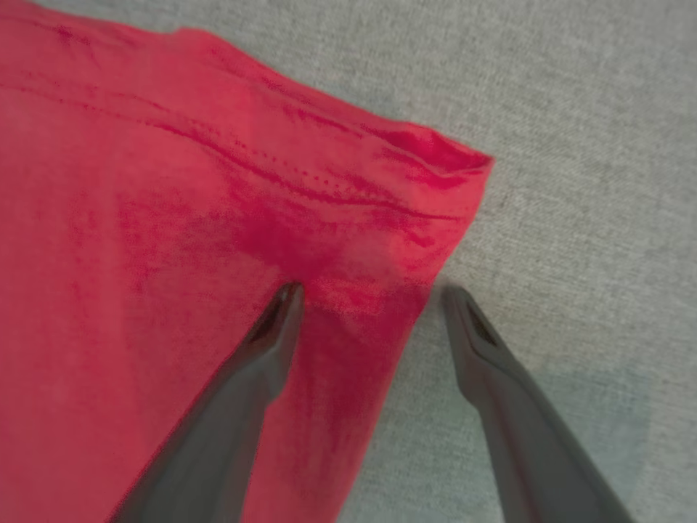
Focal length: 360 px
**Question:** Range to the surface at (91, 95)?
**Answer:** 99 millimetres

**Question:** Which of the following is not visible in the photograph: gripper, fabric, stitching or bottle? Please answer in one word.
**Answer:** Bottle

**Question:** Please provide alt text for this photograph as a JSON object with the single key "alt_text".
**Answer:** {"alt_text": "A red piece of fabric with a stitched hem lies on a grey woven surface, with two dark gripper fingers reaching in from the bottom edge."}

**Question:** What is the Euclidean distance between the garment at (110, 253) and the surface at (256, 290)?
**Answer:** 44 millimetres

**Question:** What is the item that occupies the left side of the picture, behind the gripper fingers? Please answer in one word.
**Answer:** Fabric

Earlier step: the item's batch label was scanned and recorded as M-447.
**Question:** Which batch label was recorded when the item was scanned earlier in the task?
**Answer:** The recorded batch label was M-447.

